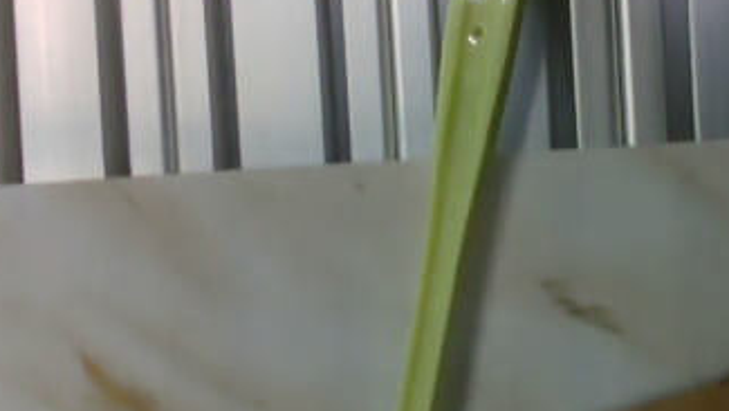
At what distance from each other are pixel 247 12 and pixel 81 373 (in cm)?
14.1

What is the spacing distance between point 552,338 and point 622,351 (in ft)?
0.08

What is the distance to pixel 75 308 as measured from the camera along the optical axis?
1.233ft

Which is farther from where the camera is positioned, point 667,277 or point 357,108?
point 357,108

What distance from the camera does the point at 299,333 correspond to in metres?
0.36

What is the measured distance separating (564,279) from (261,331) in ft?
0.35

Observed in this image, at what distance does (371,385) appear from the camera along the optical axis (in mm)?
353

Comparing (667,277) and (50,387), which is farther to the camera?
(50,387)

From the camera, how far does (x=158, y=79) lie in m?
0.37

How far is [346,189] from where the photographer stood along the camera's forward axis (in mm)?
356

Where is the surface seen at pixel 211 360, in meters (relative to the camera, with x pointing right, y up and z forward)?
(-0.053, -0.054, 0.365)

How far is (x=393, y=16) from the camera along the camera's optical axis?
0.35 metres

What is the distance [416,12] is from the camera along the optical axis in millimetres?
353

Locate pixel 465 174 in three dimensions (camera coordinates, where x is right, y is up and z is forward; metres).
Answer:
(0.034, 0.011, 0.345)

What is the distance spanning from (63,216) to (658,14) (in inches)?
8.66

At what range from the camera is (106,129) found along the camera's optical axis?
37.6 cm

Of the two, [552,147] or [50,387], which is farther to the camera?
[50,387]

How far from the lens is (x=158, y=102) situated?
1.219ft

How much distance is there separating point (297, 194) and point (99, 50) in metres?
0.09

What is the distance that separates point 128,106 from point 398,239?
0.11 metres

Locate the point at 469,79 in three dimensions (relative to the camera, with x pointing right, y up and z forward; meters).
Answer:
(0.036, 0.043, 0.344)
